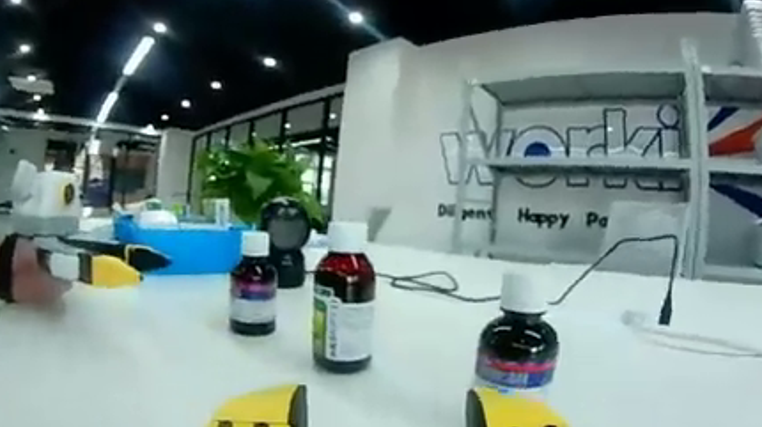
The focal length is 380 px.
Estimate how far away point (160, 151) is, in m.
5.707
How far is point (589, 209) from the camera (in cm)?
241.0
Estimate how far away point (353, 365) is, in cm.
26.6
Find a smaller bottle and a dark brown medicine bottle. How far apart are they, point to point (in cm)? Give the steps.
Smaller bottle: pixel (252, 279), depth ≈ 32.3 cm
Dark brown medicine bottle: pixel (342, 275), depth ≈ 26.7 cm
Difference in the image plane ≈ 9.6 cm
Depth difference = 32.3 − 26.7 = 5.6 cm
Distance = √(difference in the image plane² + depth difference²) = √(9.6² + 5.6²) = 11.1 cm
